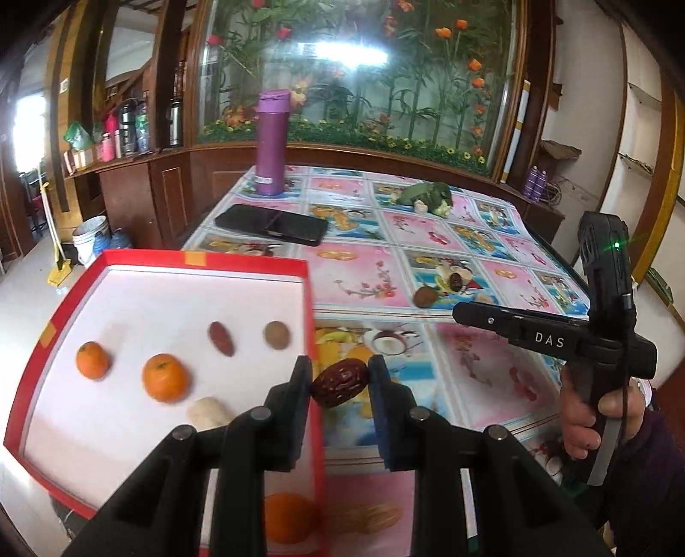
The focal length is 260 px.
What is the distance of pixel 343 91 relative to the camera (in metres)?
1.068

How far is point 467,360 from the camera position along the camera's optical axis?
0.235 m

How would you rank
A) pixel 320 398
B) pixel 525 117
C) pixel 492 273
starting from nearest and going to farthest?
pixel 320 398 → pixel 492 273 → pixel 525 117

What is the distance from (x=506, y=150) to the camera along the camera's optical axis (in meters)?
1.176

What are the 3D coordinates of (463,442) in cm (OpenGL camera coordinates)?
(4.0, -4.7, -6.7)

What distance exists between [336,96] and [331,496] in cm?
150.3

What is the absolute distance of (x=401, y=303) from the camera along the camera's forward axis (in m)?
0.292

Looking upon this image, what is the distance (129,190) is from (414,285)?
156.7cm

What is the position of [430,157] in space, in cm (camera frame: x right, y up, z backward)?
(52.2, 77.7, -128.0)

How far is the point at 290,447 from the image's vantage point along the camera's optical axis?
0.068m

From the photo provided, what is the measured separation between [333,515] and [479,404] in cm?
15.4

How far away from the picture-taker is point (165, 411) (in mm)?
146

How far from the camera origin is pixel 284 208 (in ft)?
1.499

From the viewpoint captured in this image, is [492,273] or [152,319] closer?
[152,319]

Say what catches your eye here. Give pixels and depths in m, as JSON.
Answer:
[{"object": "white floor", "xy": [141, 309], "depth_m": 0.208}, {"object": "wrinkled dark red date", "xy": [341, 382], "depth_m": 0.110}, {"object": "flat black tablet", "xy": [272, 223], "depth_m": 0.375}, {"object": "reddish-brown date", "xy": [221, 339], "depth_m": 0.194}, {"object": "tall purple cylindrical flask", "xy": [272, 144], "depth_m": 0.437}, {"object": "round brown nut-like fruit", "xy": [276, 334], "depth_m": 0.207}]

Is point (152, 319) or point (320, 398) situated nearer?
point (320, 398)

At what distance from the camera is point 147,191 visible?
106.8cm

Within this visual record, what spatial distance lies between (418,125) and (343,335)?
144.4 cm
